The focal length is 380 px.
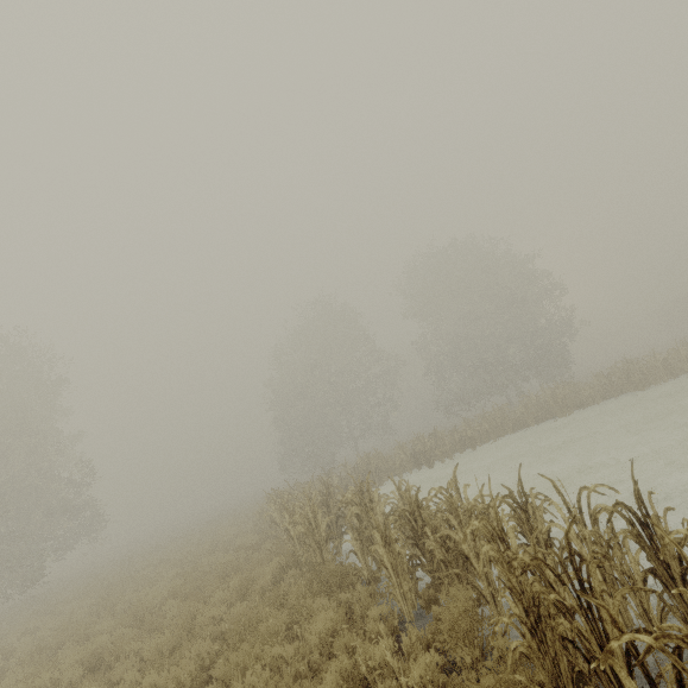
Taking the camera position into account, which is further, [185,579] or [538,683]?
[185,579]

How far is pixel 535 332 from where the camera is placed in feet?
111

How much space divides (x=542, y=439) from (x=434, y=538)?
53.4 ft

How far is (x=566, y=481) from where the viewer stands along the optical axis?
11.4 meters

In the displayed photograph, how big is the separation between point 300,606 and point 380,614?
61.0 inches

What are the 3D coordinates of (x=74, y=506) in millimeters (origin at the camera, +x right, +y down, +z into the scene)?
(-17660, 10630, 24385)

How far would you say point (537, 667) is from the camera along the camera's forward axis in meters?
3.11

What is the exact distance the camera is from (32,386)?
998 inches

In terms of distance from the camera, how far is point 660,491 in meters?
8.36

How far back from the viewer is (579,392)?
2407 centimetres

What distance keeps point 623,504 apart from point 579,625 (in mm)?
1471

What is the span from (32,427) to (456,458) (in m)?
27.4

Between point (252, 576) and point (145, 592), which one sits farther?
point (145, 592)

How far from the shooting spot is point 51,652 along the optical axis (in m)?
10.2

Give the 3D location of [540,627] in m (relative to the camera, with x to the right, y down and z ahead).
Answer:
(1.61, 2.34, 3.24)

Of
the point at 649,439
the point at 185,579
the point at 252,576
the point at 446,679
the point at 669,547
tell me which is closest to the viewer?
the point at 669,547

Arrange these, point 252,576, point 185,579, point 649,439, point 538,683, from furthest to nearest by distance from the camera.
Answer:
point 649,439
point 185,579
point 252,576
point 538,683

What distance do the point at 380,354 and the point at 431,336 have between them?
6.19 metres

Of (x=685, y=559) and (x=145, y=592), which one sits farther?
(x=145, y=592)
